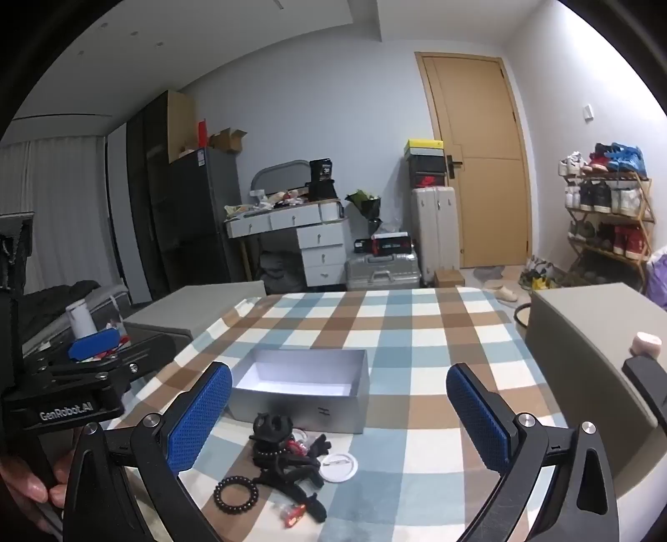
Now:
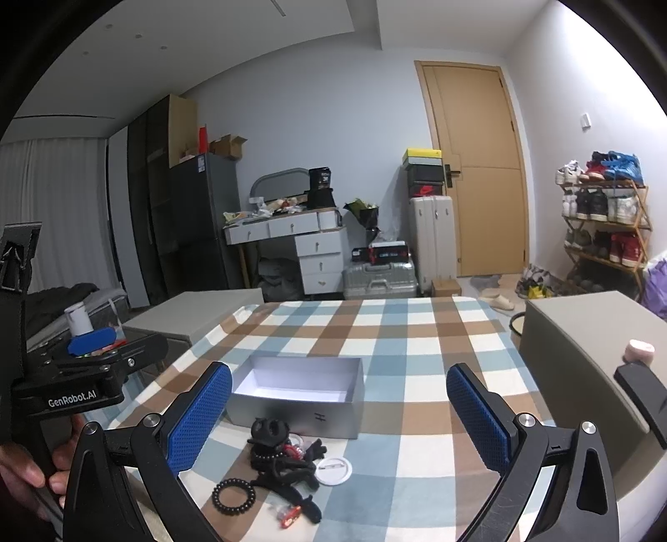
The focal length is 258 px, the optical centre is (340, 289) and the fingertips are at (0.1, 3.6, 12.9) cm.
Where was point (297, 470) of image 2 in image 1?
[301, 467]
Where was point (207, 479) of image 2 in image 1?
[208, 477]
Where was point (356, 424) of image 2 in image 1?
[361, 418]
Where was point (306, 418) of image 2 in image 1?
[310, 412]
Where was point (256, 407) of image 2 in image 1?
[258, 402]
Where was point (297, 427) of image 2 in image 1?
[301, 421]
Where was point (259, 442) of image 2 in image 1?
[261, 438]
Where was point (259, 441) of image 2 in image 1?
[261, 437]
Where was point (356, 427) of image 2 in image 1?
[361, 422]
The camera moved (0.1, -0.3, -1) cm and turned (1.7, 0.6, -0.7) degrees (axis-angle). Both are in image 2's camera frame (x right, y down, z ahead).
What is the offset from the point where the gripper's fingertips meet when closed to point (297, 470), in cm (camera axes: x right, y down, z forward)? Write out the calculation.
In image 1: (301, 467)
Lens distortion: too large to triangulate
Depth: about 20.7 cm
Right of the camera: about -4.3 cm
Down from the camera: about 18.0 cm
Offset = (right, down, depth) - fingertips = (-4.3, 18.0, 20.7) - (0.1, 3.6, 12.9) = (-4.4, 14.4, 7.8) cm
Between the fingers? no
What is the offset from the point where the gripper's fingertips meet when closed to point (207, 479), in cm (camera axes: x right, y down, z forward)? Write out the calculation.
In image 1: (208, 477)
Lens distortion: too large to triangulate
Depth: about 21.3 cm
Right of the camera: about -15.9 cm
Down from the camera: about 22.7 cm
Offset = (right, down, depth) - fingertips = (-15.9, 22.7, 21.3) - (0.1, 3.6, 12.9) = (-16.0, 19.1, 8.4) cm
Between the fingers? no
